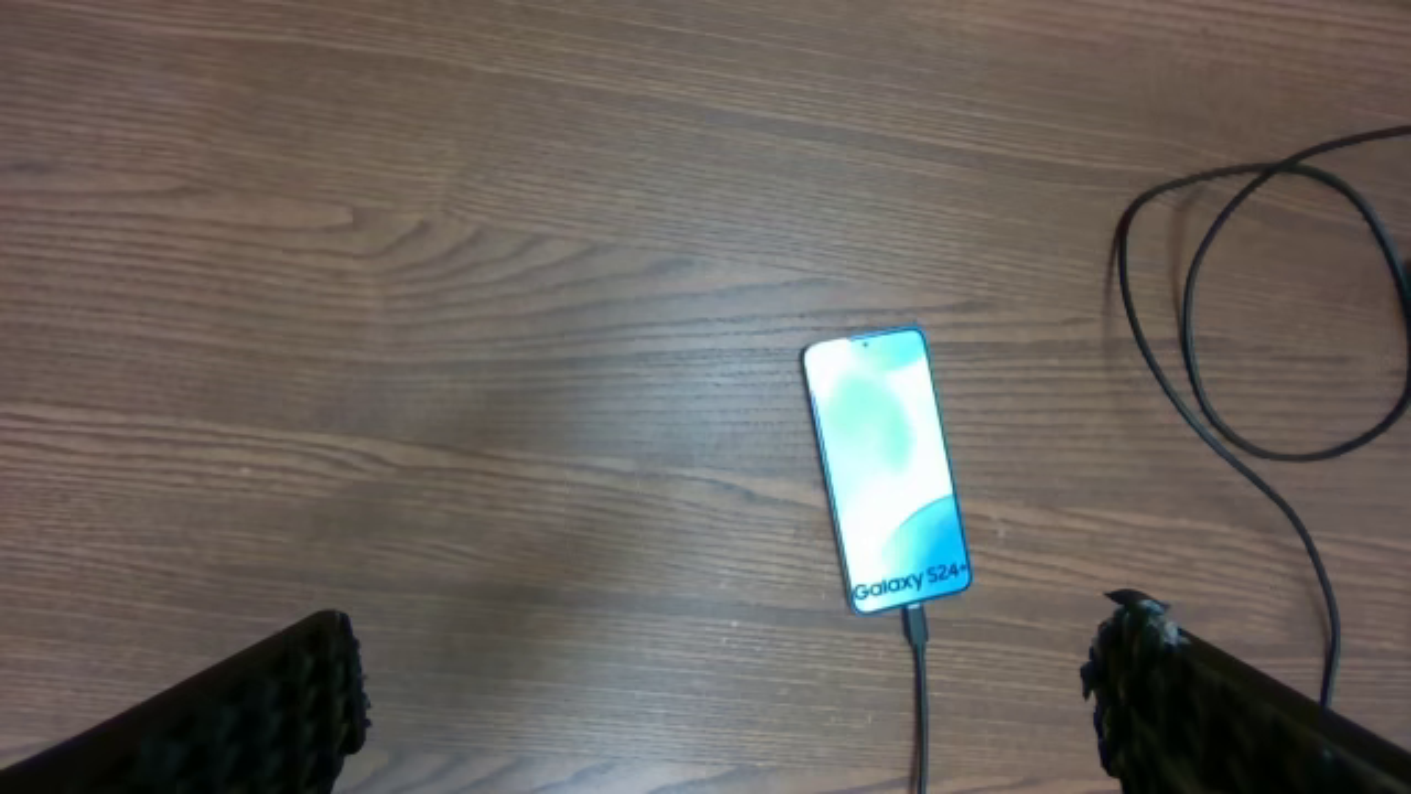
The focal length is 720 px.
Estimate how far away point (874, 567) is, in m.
0.411
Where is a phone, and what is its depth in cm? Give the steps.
Location: (874, 400)
Opposite edges: (861, 336), (913, 600)
Size in pixels = √((913 − 861)² + (600 − 336)²) = 269 px
True size ≈ 15.5 cm
Distance from the camera = focal length × true size / size in pixels = 720 × 15.5 / 269 = 41.5 cm
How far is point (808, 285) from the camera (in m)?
0.421
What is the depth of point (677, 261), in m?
0.410
